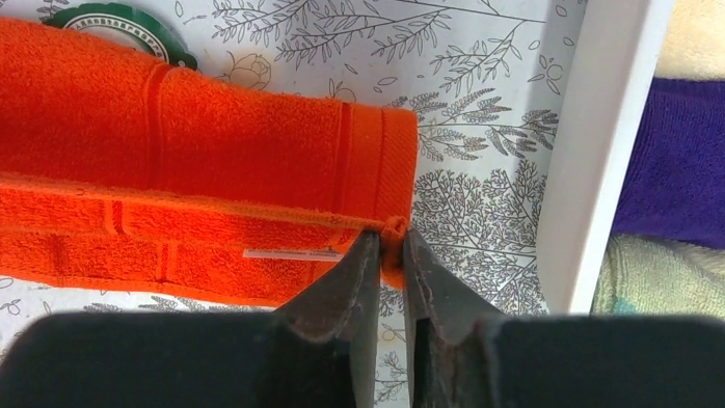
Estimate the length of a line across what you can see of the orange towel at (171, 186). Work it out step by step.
Physical span ≈ 9.3 cm
Endpoints: (160, 291), (185, 69)
Apparent span = √((185 - 160)² + (291 - 69)²) = 223 px
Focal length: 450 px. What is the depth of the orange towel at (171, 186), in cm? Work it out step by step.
Depth = focal length × physical span / apparent span = 450 × 9.3 / 223 = 18.8 cm
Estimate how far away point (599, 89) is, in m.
0.175
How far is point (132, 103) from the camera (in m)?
0.174
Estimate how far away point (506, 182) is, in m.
0.238
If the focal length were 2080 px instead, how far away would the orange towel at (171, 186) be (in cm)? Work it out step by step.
Depth = focal length × physical span / apparent span = 2080 × 9.3 / 223 = 86.7 cm
